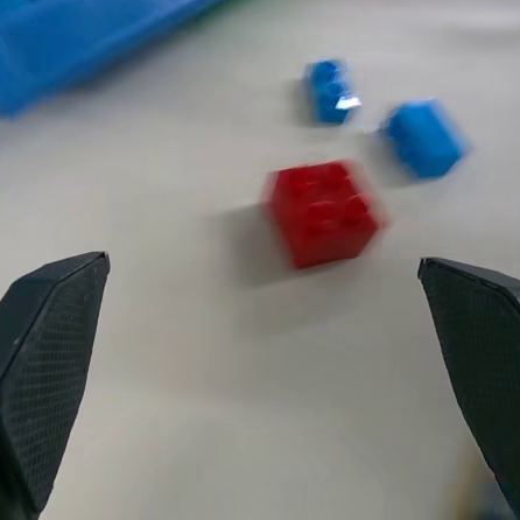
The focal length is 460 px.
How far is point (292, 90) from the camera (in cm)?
21.9
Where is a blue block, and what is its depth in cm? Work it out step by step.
Position in the image: (423, 135)
Opposite edges: (400, 106), (448, 170)
Apparent span = √((448 − 400)² + (170 − 106)²) = 80 px
Physical span ≈ 3.5 cm
Depth = focal length × physical span / apparent span = 460 × 3.5 / 80 = 20.1 cm
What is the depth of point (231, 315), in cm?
15.0
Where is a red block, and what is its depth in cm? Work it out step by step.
Position in the image: (324, 219)
Opposite edges: (302, 167), (345, 258)
Apparent span = √((345 − 302)² + (258 − 167)²) = 101 px
Physical span ≈ 3.6 cm
Depth = focal length × physical span / apparent span = 460 × 3.6 / 101 = 16.4 cm
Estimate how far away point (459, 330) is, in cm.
8.6
